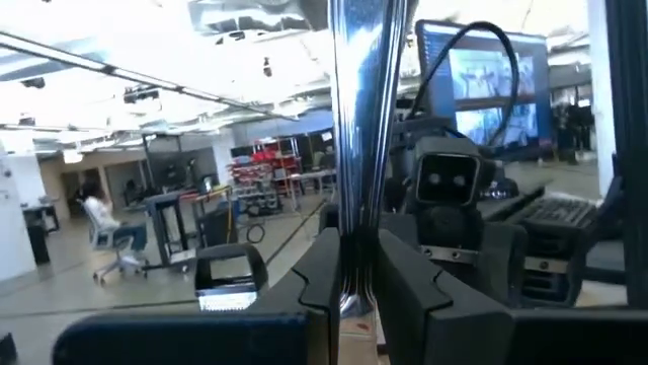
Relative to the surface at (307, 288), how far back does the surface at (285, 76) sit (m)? 4.75 m.
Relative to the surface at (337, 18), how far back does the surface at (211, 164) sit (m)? 4.88 m.
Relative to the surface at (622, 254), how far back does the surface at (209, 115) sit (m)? 4.23 m.
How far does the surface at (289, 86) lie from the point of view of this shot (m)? 4.87 m.
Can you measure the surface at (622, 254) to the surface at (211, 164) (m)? 4.92 m.
